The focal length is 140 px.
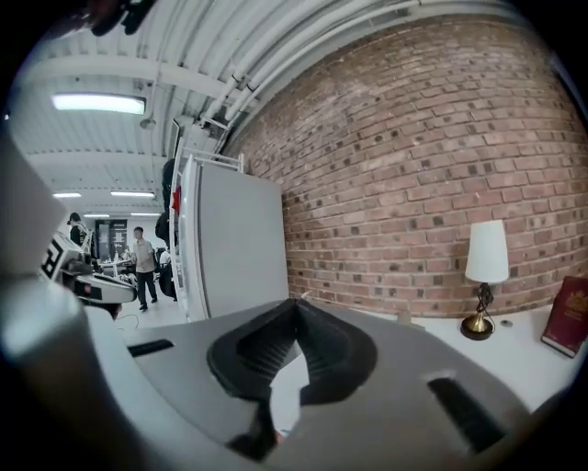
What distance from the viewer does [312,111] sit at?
0.756 meters

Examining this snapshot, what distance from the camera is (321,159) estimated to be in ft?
2.440

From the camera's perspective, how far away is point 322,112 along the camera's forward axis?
0.706m

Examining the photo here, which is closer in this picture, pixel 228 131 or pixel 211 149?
pixel 228 131

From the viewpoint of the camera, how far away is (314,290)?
2.607 feet

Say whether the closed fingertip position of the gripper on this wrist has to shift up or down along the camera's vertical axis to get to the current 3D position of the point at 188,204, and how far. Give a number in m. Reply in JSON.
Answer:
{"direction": "up", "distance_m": 0.158}

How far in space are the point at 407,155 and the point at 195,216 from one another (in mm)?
929

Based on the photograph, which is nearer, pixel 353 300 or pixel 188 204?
pixel 188 204

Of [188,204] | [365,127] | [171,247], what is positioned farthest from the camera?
[171,247]

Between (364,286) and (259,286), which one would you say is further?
(259,286)

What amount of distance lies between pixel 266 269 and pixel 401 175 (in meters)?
0.803

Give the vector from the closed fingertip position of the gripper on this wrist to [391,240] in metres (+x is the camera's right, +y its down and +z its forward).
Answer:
(0.419, -0.012, 0.414)

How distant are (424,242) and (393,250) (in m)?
0.130

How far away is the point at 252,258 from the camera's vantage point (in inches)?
26.64

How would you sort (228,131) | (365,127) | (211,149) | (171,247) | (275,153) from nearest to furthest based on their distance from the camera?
(365,127) < (171,247) < (275,153) < (228,131) < (211,149)

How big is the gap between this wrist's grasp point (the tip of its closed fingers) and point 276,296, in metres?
0.747

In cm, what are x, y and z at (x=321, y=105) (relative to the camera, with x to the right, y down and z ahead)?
(16.6, -82.3, 70.8)

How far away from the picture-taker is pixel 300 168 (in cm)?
84.6

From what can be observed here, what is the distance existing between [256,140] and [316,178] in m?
0.894

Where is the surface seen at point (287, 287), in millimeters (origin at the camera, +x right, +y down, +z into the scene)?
(-55, 360, 839)

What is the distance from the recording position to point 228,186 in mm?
610

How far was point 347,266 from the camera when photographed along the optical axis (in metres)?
0.660

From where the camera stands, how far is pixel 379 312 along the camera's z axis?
538 mm

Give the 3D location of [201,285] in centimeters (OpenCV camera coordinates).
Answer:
(-38.5, 22.4, 47.8)

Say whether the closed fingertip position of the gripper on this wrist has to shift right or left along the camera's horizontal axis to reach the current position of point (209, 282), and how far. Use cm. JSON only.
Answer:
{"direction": "left", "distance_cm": 35.4}

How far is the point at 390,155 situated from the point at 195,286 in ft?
3.260

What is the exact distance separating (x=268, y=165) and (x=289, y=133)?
30.5 centimetres
